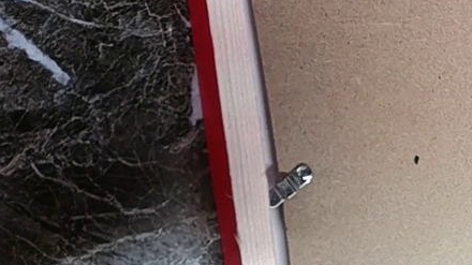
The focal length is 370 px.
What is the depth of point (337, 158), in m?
0.171
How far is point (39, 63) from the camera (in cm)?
12.6
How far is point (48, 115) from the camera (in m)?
0.128
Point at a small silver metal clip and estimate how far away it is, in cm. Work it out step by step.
Position in the image: (300, 176)
Opposite edges: (269, 199), (310, 167)
Size in the image = √((310 - 269)² + (199 - 167)²) = 52 px
True size ≈ 2.4 cm
Depth = focal length · true size / size in the image = 370 · 2.4 / 52 = 17.1 cm
